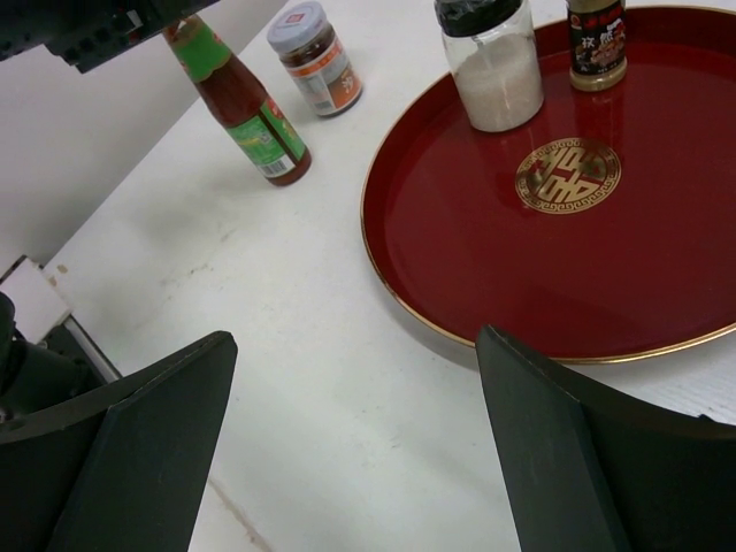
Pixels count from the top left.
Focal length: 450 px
- How far back from the lens is point 573,314? (in inches) Reply in plain English.
- The camera is 10.5 inches from point 573,314.
- depth of point 223,510
(in inches) Reply in plain English.
- Roughly 11.9 inches from the viewpoint.
- What's the distance to point 40,506 from the camera position? (in inches) Reply in plain English.
- It's about 2.5 inches away.
- I want the one farther from the camera, point 307,308 or point 150,193. Reply in plain English.
- Looks like point 150,193.
- what depth is point 649,363 at
(in inches) Reply in plain English.
- Roughly 9.4 inches.
- What distance is there between point 569,238 and point 223,510? (in inches) Reply in plain English.
- Around 11.5 inches, point to point.
- Estimate the distance from the camera to point 569,238. (in inches) Reply in plain English.
- Roughly 11.6 inches from the viewpoint.
